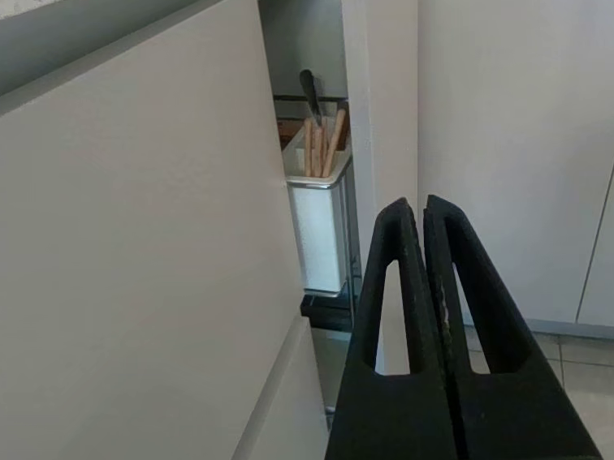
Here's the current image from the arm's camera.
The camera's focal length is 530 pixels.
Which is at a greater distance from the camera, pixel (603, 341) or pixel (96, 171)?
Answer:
pixel (603, 341)
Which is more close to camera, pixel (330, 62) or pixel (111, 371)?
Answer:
pixel (111, 371)
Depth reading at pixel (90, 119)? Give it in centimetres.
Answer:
27 cm
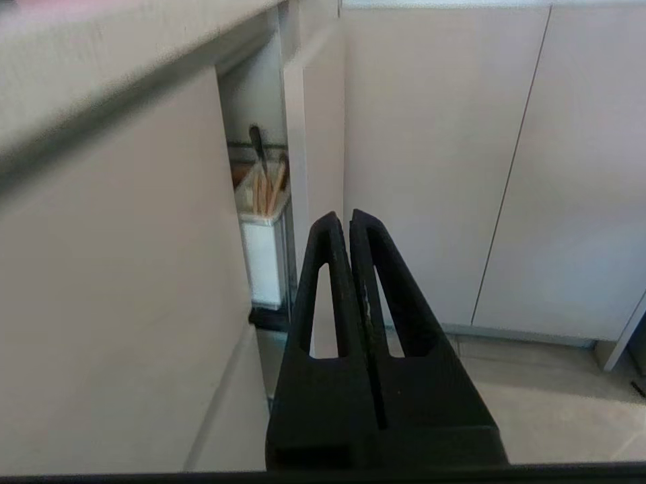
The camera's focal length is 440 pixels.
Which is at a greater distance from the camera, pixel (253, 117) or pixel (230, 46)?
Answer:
pixel (253, 117)
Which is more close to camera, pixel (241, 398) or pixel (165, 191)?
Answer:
pixel (165, 191)
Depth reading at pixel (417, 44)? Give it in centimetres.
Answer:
71 cm
